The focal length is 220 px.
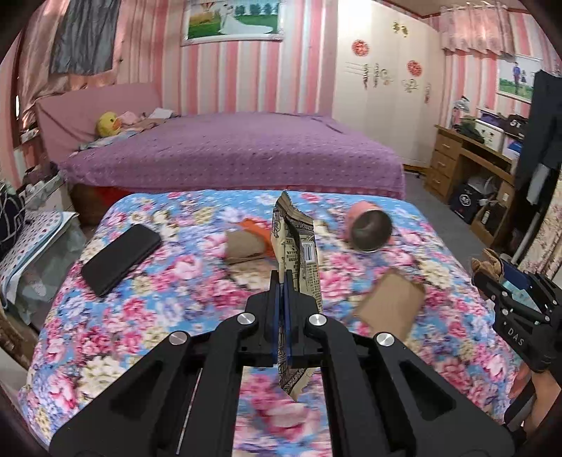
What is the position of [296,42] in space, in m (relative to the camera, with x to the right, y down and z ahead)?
(0.204, -2.331, 2.059)

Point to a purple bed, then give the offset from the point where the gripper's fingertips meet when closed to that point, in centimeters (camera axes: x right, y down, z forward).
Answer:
(228, 154), offset (-23.7, -34.7, 80.0)

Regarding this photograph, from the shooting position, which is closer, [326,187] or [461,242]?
[326,187]

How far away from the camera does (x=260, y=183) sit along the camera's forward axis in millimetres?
1000

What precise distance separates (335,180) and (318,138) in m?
0.255

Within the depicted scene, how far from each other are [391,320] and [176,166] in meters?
1.011

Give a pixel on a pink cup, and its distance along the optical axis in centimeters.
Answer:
[368,228], 37.0 centimeters

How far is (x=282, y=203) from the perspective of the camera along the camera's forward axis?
13.7cm

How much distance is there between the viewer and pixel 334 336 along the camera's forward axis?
6.7cm

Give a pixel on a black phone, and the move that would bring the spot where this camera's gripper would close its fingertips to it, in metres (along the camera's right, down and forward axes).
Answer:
(121, 253), offset (-0.254, 0.013, 0.145)

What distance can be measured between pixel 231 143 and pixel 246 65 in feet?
6.747

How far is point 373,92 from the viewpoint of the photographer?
1.957 metres

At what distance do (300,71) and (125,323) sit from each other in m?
3.008

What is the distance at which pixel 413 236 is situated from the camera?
371 mm

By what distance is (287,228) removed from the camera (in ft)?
0.438

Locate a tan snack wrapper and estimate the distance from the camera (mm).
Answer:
[298,259], 127 mm

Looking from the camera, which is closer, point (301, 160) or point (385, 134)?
point (301, 160)

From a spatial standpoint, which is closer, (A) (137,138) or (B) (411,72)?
(A) (137,138)

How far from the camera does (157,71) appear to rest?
6.731ft

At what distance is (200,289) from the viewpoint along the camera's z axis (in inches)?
10.45

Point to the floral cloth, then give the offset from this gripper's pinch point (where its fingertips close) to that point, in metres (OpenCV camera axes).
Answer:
(175,291), offset (-0.139, 0.056, 0.125)

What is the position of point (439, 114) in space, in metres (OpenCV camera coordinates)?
(2.137, -1.472, 2.049)
